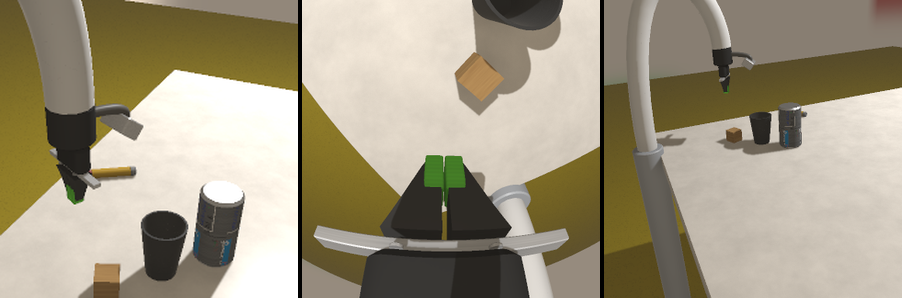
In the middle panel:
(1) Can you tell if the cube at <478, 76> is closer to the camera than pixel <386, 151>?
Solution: yes
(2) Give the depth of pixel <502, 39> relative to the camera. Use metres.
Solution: 0.185 metres, roughly.
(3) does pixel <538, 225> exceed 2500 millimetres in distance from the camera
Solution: no
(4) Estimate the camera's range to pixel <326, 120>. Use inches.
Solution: About 33.9 inches.
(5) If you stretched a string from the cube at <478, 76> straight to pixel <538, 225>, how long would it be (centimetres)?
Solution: Somewhere around 202.0 centimetres.
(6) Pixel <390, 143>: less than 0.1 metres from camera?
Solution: no
